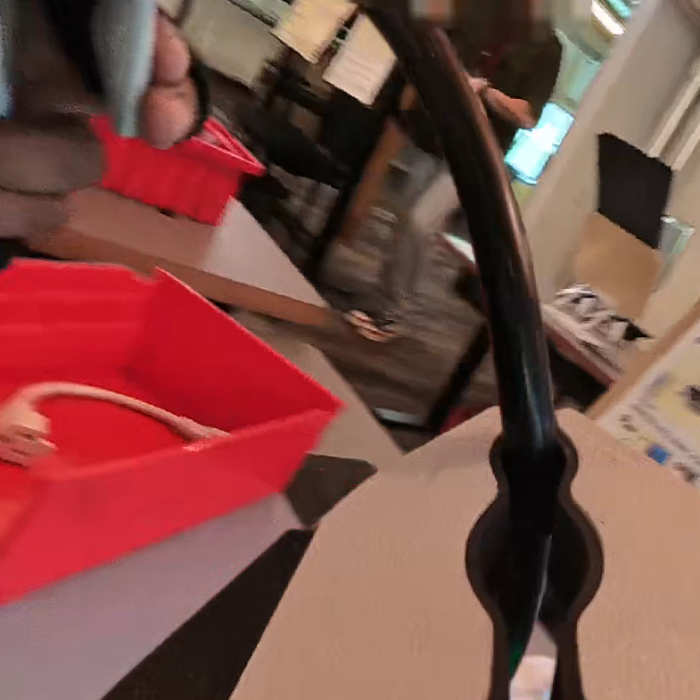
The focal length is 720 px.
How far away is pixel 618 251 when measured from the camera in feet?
7.10

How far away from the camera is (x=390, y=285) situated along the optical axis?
362.4 cm

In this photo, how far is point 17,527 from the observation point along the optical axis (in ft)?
1.32

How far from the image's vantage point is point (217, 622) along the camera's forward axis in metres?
0.09

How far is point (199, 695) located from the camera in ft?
0.25

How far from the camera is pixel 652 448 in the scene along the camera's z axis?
1.534ft

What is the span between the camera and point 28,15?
0.26 metres

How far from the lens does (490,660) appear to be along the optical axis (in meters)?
0.07

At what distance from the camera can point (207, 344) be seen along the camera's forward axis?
0.69 metres
